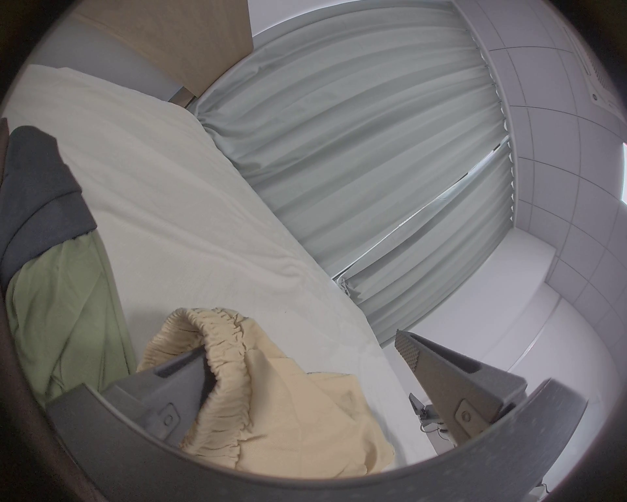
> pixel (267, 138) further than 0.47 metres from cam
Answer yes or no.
yes
